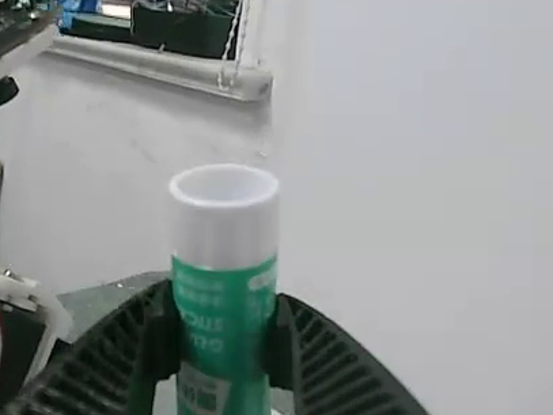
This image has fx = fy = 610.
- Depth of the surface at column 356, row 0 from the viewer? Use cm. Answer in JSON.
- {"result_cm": 55}
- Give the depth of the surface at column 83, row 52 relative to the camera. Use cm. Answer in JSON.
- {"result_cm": 86}
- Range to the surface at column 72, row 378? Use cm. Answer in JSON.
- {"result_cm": 10}
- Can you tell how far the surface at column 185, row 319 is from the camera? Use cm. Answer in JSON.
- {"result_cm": 12}
